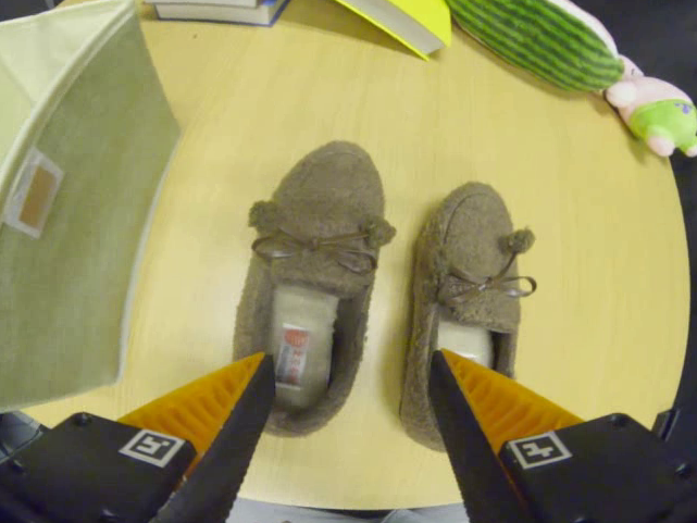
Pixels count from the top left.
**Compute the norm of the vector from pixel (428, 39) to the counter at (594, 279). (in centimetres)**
37.7 cm.

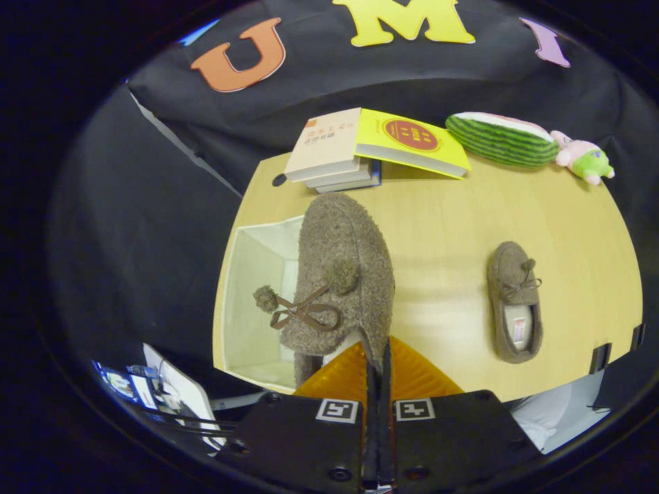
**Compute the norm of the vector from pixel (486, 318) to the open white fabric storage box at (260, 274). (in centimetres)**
42.7 cm.

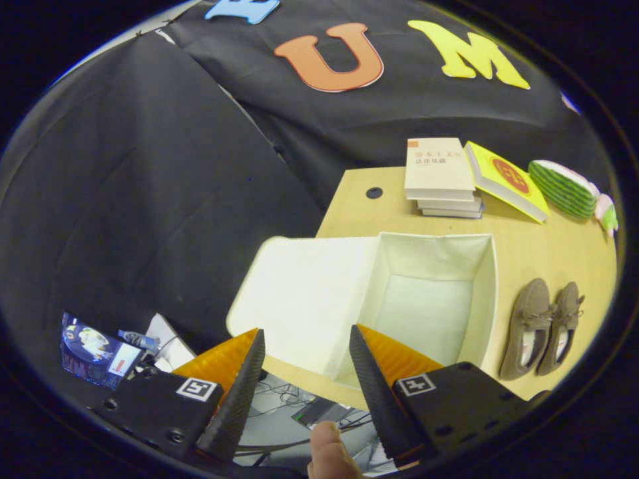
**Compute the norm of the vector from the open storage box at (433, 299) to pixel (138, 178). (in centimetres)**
94.6 cm.

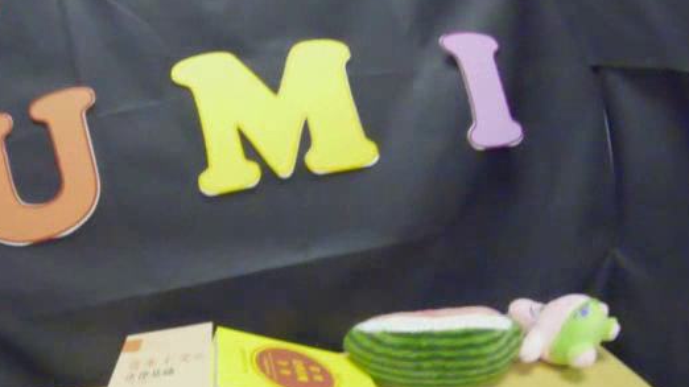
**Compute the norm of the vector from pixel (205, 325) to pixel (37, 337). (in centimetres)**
37.9 cm.

